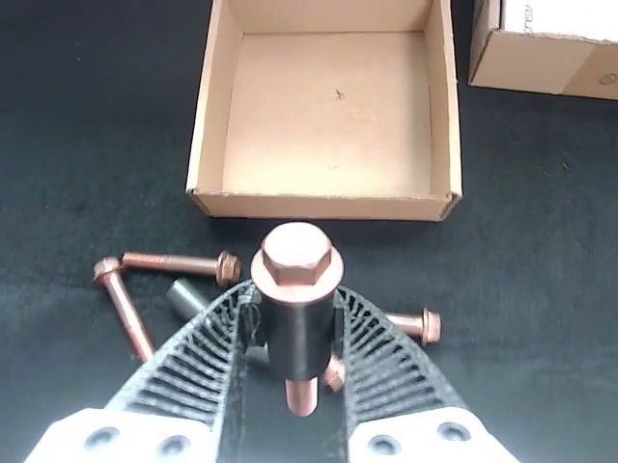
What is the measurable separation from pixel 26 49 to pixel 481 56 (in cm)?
34.8

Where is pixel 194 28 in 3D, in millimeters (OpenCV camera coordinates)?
(-88, -157, 351)

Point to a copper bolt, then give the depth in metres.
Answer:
[296,265], 0.102 metres

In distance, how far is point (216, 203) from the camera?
10.54 inches

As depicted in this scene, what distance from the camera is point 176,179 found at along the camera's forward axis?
0.309m

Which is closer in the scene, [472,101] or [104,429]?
[104,429]

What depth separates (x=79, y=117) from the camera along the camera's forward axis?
329 mm

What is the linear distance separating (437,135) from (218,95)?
14.6cm

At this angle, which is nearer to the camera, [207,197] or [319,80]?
[207,197]

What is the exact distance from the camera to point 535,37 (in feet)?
0.866

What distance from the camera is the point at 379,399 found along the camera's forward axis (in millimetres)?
87

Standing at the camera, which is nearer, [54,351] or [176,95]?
[54,351]

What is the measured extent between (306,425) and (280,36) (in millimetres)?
276

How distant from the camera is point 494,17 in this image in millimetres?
274

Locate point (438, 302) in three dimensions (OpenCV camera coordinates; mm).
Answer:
(81, 47, 267)

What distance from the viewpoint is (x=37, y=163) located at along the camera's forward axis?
31.8cm

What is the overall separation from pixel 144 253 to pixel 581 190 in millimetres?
289

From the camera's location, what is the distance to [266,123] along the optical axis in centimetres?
31.4
